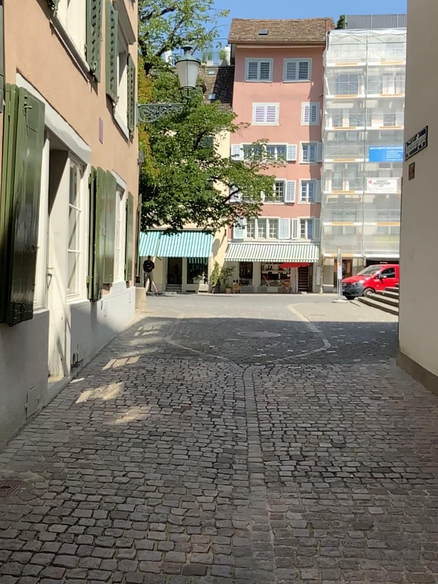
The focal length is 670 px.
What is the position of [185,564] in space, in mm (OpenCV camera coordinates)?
(-148, 1188, 2950)

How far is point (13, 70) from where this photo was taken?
452 cm

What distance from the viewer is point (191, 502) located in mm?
3629

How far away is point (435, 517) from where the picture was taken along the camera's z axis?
3.50 m

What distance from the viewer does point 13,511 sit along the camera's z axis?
3.39 m

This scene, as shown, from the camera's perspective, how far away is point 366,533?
10.8 feet

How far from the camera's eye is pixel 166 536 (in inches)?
126

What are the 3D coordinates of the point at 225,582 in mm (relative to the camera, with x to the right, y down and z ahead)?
(28, 1206, 2811)

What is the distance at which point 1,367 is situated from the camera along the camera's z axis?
4464 mm

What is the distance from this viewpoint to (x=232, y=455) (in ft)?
14.5

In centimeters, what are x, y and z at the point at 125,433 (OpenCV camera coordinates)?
(-67, 101, 481)

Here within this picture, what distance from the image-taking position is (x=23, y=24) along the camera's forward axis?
486 centimetres
